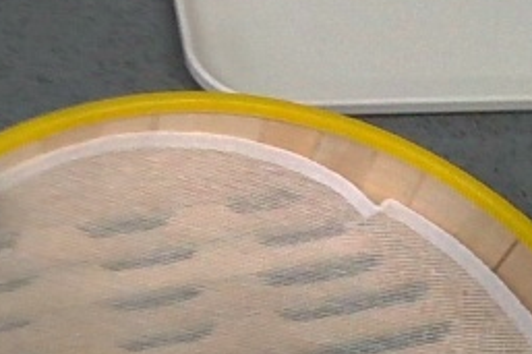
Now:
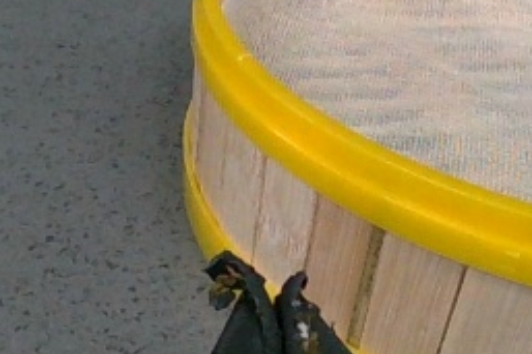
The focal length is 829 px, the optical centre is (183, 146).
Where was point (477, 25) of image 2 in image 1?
[190, 282]
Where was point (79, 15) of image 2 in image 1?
out of view
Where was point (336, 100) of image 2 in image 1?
out of view
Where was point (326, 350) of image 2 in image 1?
on the gripper
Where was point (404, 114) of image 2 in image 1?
out of view
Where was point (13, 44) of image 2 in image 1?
out of view
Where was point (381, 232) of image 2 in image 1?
out of view
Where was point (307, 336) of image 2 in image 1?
on the gripper
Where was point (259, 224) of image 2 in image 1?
out of view
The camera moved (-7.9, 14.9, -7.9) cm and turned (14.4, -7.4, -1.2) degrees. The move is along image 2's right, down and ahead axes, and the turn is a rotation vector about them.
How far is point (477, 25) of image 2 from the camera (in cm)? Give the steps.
Same point in image 1: (190, 282)
Lens distortion: small
Corrected for the turn = (190, 282) rotated by (-14.4, 7.4, 1.2) degrees = (298, 514)
Parallax in y = 514 − 25 = 489 px
Pixels from centre = 514 − 146 = 368 px
Depth = (focal length × move down − pixels from centre × move ahead) ÷ parallax = (829 × 14.9 − 368 × (-7.9)) ÷ 489 = (12352.1 − (-2907.2)) ÷ 489 = 15259.3 ÷ 489 = 31.2 cm
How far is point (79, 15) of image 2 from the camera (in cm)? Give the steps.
Same point in image 1: out of view, so can't triangulate
Depth by eye ≈ 36.9 cm
